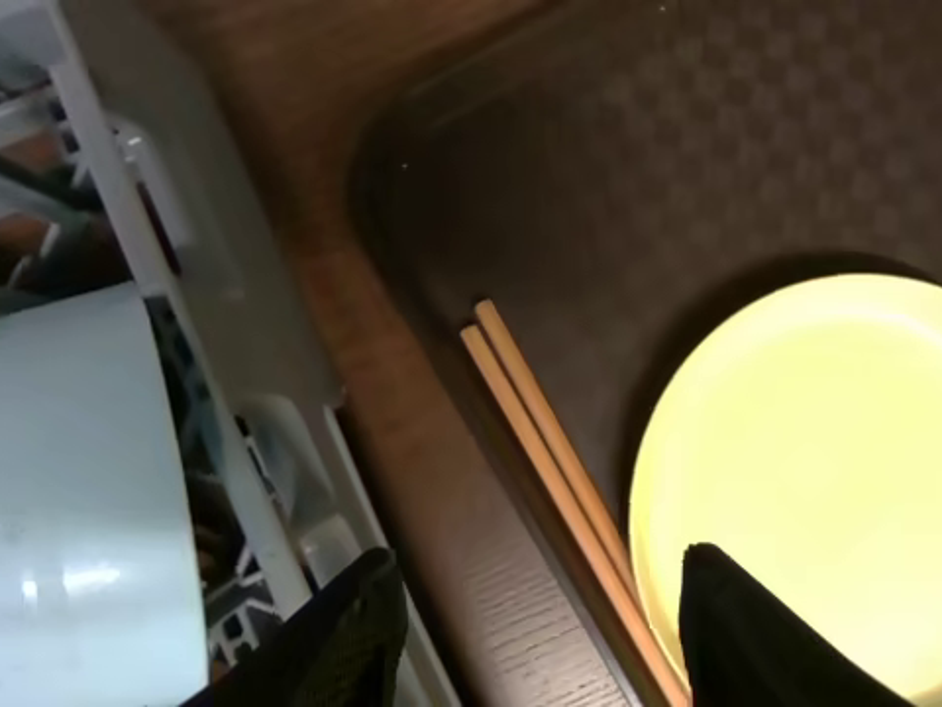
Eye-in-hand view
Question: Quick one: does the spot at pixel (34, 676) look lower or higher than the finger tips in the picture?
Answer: In the picture, the spot at pixel (34, 676) appears lower than the finger tips.

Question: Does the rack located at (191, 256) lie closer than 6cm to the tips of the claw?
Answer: No

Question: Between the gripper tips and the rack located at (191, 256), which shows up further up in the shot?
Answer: The rack located at (191, 256) is further up in the shot.

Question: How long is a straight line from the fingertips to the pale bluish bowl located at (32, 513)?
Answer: 105mm in a straight line.

